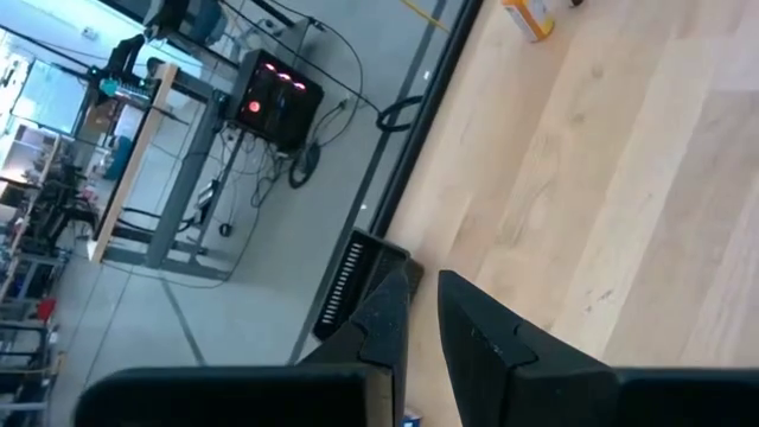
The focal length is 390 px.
Input: Tell the distance of the fingers tips to the black frame rail at (x=416, y=131). Use mm. Roughly is fine.
Output: 448
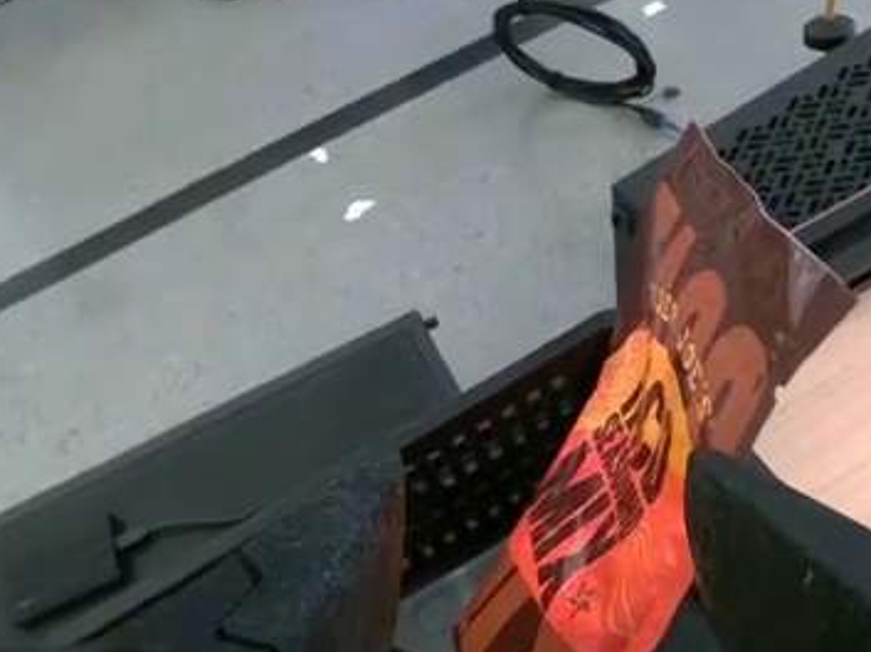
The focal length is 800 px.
Input: Tell the distance of the fingers tips to the brown-orange packet at (x=620, y=505). Use mm. Roughly is fine.
Output: 52
